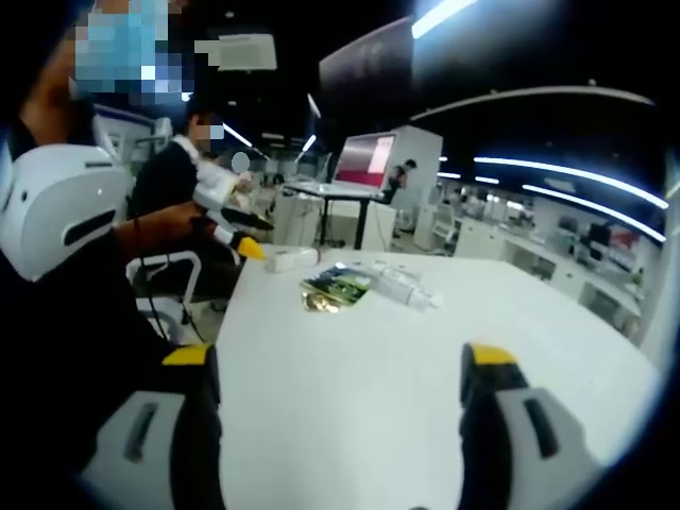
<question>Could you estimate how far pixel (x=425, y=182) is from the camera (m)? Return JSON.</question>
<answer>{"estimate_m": 4.687}</answer>
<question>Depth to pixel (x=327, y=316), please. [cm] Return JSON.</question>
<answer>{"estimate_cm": 35.3}</answer>
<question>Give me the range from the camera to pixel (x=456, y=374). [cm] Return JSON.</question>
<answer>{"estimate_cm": 24.2}</answer>
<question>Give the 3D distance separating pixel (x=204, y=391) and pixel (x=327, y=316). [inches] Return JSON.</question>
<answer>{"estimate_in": 11.7}</answer>
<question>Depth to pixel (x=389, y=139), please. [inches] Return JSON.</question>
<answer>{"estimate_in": 29.2}</answer>
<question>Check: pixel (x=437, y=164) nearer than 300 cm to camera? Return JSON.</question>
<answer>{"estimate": false}</answer>
